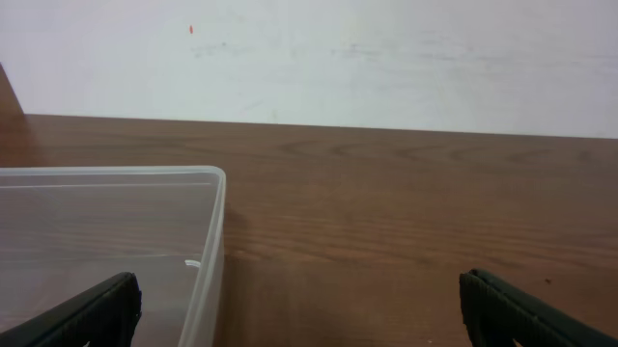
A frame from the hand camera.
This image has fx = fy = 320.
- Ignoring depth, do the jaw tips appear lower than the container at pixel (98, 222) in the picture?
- yes
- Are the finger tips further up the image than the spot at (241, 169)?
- no
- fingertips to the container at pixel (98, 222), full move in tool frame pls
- left: 0.243 m, then down: 0.133 m, then forward: 0.222 m
